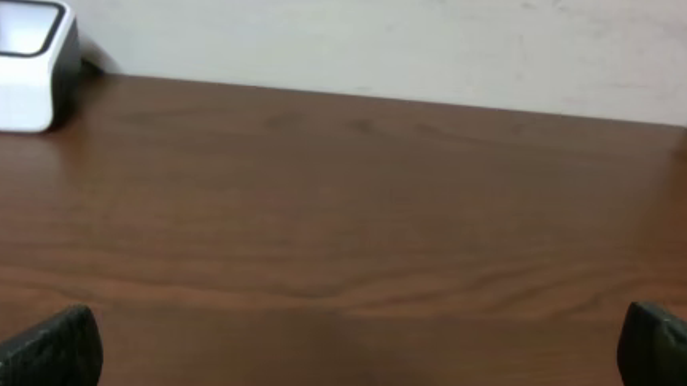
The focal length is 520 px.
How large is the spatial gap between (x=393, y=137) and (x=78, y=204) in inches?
11.53

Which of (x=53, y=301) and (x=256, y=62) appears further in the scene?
(x=256, y=62)

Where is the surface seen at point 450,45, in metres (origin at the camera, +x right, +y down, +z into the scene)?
(0.122, -0.168, 0.576)

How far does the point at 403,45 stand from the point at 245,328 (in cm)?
38.4

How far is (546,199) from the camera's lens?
46.4 cm

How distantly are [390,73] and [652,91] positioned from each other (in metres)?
0.33

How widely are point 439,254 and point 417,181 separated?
0.10m

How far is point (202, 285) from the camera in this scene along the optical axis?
0.33 m

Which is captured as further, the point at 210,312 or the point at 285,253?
the point at 285,253

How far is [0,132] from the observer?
448mm

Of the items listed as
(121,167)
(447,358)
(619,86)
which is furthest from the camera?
(619,86)

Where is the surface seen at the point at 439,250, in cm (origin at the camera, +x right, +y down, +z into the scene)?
(7.2, 4.2, 38.6)

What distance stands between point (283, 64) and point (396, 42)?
13.0cm

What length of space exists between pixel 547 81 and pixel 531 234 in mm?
268

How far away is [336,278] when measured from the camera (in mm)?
350

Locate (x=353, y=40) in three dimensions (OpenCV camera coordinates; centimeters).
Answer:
(1.2, -17.1, 56.9)

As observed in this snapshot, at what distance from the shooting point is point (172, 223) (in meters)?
0.38

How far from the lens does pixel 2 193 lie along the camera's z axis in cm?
38.2

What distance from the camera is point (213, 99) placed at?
1.812 ft

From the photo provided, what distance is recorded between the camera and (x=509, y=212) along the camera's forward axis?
1.443 ft

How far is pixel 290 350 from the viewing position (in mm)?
298

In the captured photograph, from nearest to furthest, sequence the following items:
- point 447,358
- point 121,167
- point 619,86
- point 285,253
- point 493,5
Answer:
point 447,358, point 285,253, point 121,167, point 493,5, point 619,86

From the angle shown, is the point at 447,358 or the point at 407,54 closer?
the point at 447,358
